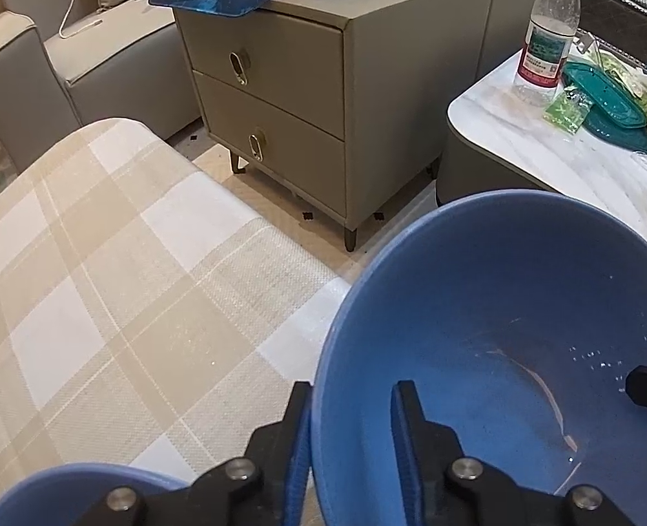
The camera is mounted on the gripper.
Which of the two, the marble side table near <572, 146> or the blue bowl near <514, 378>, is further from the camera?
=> the marble side table
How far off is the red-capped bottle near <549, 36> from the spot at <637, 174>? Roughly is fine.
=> 222 mm
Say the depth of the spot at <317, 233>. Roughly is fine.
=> 818 mm
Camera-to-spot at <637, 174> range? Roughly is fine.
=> 407 mm
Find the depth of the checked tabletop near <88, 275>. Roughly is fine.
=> 257 mm
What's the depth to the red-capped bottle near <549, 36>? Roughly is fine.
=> 389 mm
